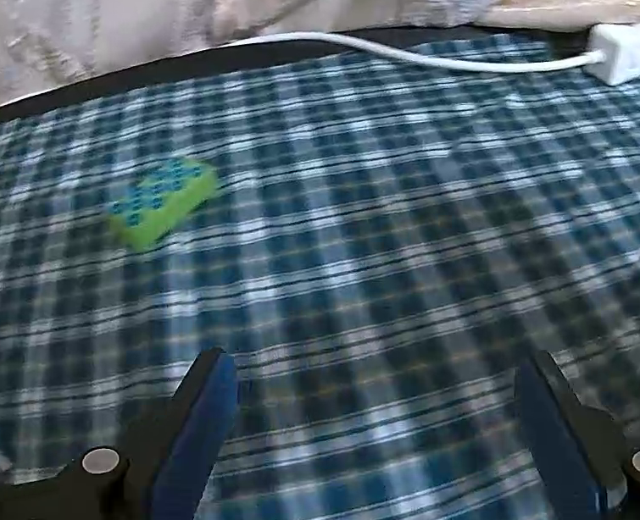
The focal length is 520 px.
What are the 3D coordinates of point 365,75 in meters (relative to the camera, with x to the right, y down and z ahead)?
(0.033, -0.138, 0.372)

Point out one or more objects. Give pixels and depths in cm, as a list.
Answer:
- tabletop (414, 239): 25.8 cm
- green block (161, 201): 26.7 cm

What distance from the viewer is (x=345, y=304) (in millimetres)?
233

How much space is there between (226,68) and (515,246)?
0.268m

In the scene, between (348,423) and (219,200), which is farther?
(219,200)

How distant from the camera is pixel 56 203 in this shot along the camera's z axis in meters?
0.293

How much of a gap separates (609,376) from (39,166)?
361mm

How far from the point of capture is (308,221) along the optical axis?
27.0 cm

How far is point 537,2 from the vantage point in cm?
37.9

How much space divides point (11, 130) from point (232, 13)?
20.4 cm

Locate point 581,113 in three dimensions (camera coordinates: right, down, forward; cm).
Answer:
(18.7, -10.4, 33.0)

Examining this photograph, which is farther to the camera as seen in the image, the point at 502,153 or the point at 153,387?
the point at 502,153

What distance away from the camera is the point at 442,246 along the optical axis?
253 millimetres

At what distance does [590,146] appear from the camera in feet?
0.993

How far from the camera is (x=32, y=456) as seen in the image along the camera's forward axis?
0.610 feet

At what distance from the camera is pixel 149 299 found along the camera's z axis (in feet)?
0.789

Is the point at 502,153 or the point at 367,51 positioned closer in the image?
the point at 502,153

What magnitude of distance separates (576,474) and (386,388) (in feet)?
0.427
